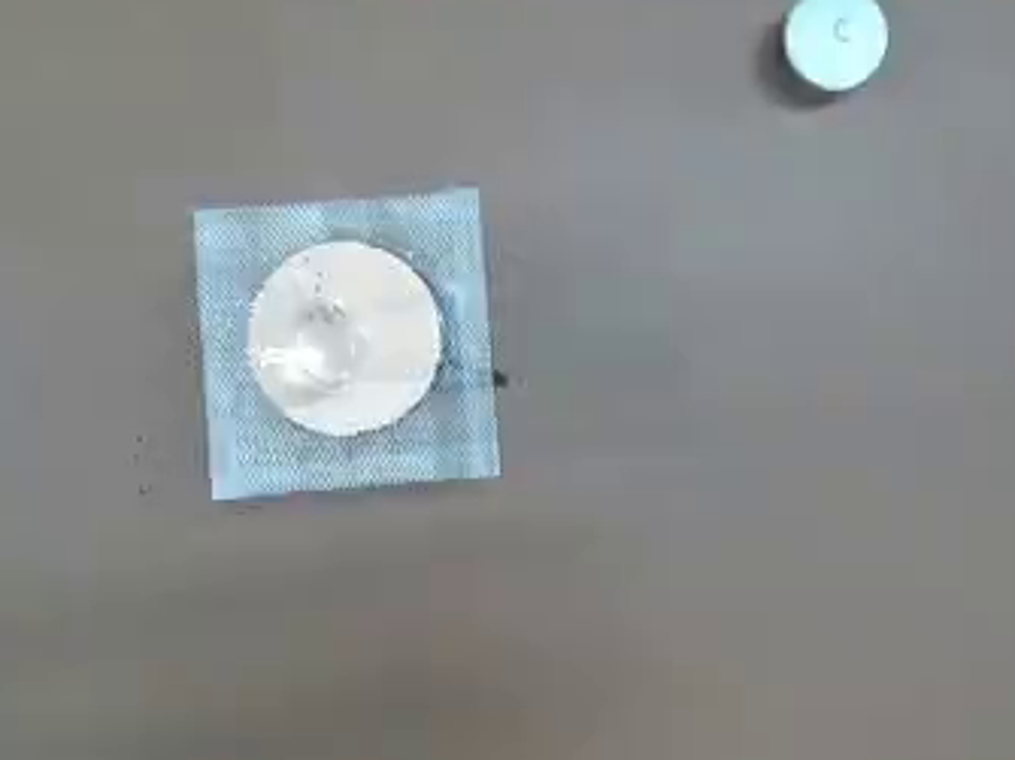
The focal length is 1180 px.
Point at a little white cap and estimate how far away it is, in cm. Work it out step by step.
Pixel: (834, 31)
Edges: (783, 39), (886, 39)
Apparent size = 886 - 783 = 103 px
Actual size ≈ 5.1 cm
Depth = focal length * actual size / apparent size = 1180 * 5.1 / 103 = 58.4 cm
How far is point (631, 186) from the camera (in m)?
0.63
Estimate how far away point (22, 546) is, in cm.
64.4
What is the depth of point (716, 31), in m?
0.62
